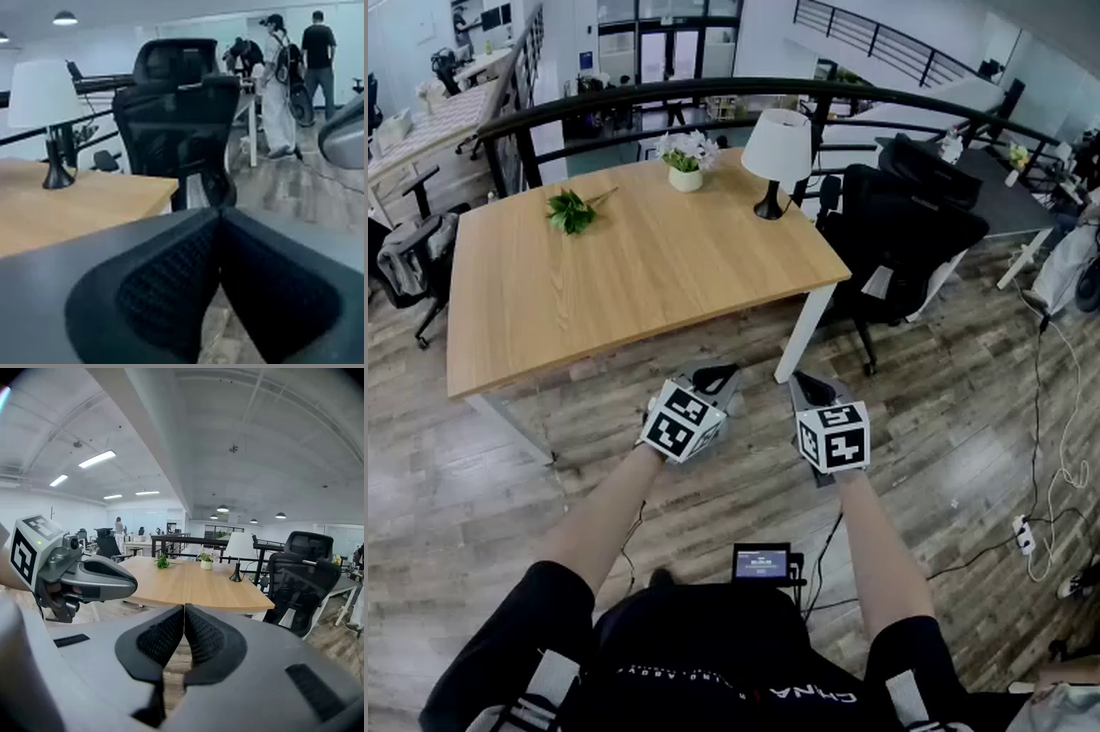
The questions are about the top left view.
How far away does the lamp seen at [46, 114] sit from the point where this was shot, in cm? Approximately 67.9 centimeters.
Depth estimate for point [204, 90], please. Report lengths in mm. Depth: 980 millimeters.
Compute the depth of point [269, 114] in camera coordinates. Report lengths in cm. It's roughly 285.1 centimeters from the lens.
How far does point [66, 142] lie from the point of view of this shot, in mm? Estimated at 1697 millimeters.
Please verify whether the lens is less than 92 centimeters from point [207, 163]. No
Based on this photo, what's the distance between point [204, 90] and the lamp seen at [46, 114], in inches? Estimated: 22.4 inches.
